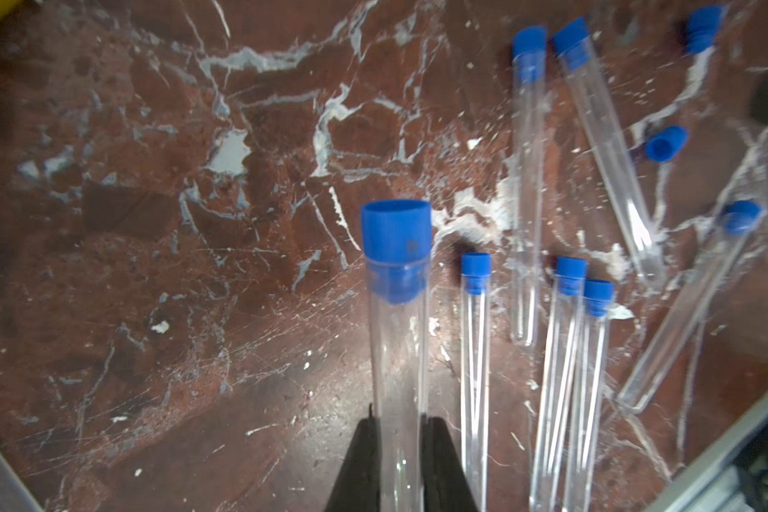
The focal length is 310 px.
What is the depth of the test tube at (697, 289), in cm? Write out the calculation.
Real size ≈ 15.9 cm
Edge pixels: (628, 407), (750, 201)
Size in the image = √((750 − 628)² + (407 − 201)²) = 239 px
Depth = focal length × real size ÷ size in the image = 310 × 15.9 ÷ 239 = 20.6 cm
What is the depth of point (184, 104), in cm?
13.0
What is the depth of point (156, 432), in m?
0.141
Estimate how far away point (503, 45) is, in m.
0.164
